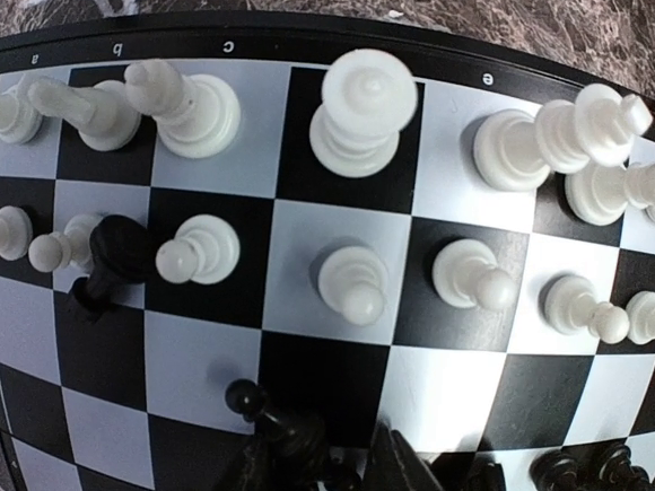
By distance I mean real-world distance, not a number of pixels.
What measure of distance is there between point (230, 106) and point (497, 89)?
63 millimetres

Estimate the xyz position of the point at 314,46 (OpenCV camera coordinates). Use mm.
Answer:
(-3, -47, 83)

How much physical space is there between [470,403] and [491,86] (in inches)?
3.20

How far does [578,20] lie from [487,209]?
0.266 ft

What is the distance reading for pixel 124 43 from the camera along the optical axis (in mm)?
83

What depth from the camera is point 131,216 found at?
89 mm

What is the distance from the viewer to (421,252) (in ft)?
0.291

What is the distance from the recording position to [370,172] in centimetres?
8.1

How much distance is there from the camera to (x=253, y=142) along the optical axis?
0.282 ft

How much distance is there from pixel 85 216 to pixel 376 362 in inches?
3.19

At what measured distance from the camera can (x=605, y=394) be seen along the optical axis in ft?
0.307

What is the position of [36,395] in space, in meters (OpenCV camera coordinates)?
(-0.096, 0.050, 0.096)

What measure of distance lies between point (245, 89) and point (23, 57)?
7.7 centimetres

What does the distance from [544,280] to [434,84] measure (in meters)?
0.056

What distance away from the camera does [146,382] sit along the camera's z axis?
0.094m

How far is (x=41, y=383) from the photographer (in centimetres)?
9.6

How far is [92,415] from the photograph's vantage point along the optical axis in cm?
9.6

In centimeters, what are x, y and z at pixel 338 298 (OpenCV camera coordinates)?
(0.2, 1.1, 8.3)
